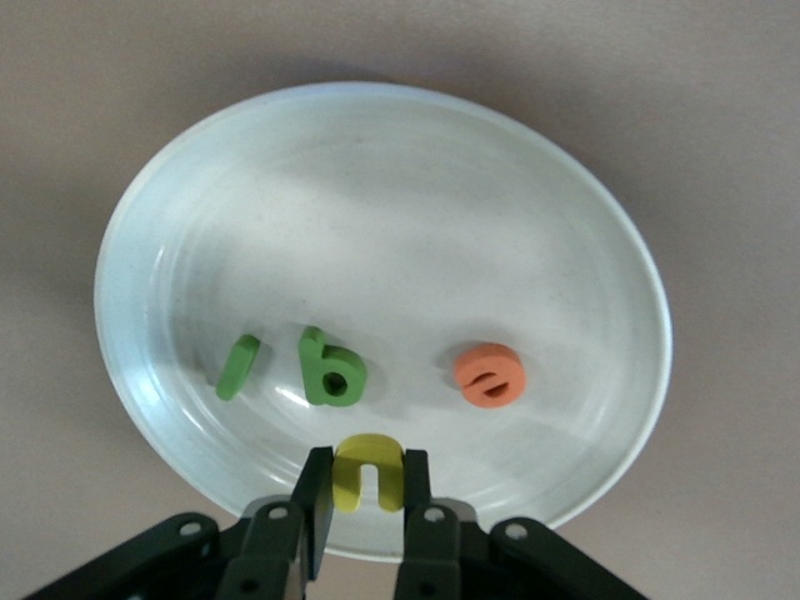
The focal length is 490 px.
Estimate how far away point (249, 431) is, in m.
0.213
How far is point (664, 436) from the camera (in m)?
0.201
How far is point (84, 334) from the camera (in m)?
0.209
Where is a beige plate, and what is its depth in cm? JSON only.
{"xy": [374, 213], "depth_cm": 16.4}
